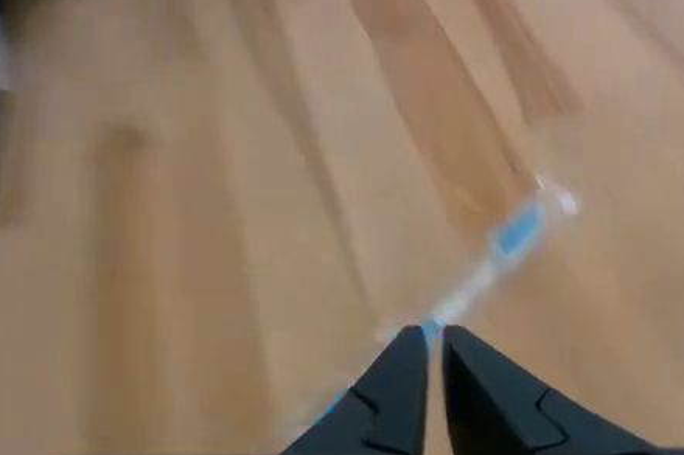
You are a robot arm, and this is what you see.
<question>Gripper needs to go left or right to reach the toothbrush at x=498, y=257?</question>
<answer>Right</answer>
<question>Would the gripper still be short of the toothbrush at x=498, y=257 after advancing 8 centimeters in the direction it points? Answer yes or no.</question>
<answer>Yes</answer>
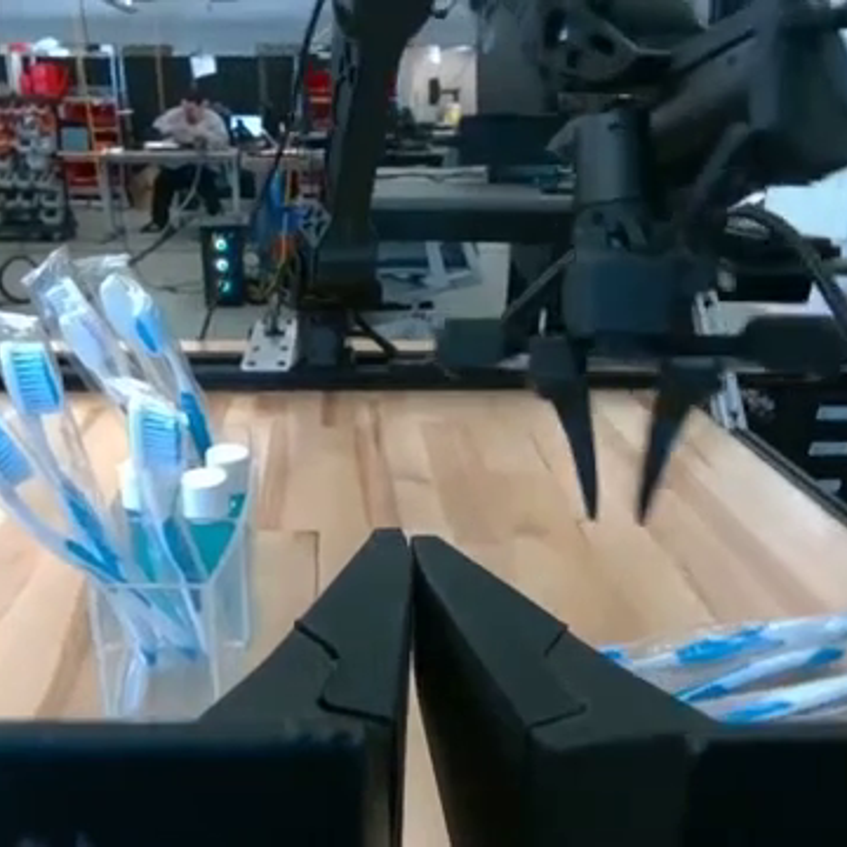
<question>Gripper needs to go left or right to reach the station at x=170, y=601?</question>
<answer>Left</answer>
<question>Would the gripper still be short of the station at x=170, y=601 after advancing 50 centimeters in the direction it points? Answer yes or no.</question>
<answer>No</answer>
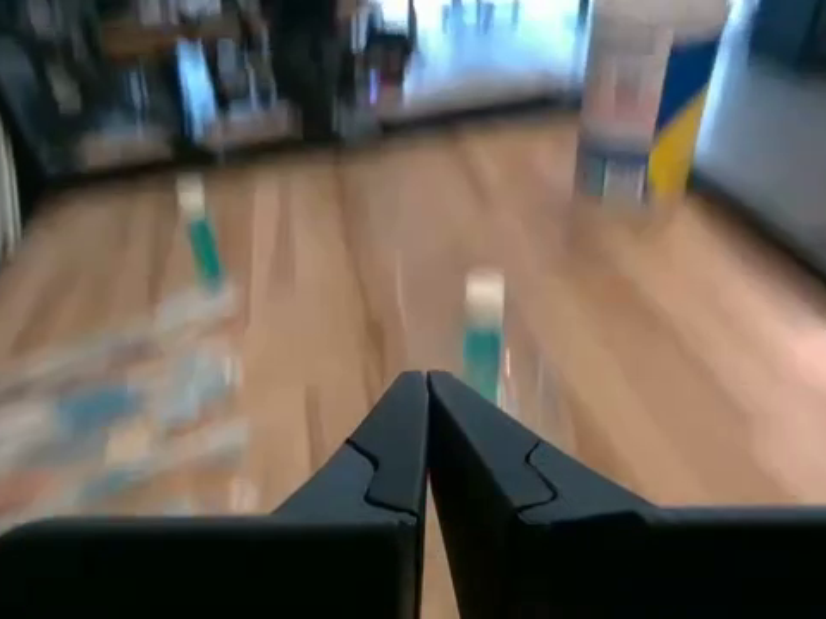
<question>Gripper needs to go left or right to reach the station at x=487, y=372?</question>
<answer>Right</answer>
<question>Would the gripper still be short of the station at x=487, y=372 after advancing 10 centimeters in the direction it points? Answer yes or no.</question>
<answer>Yes</answer>
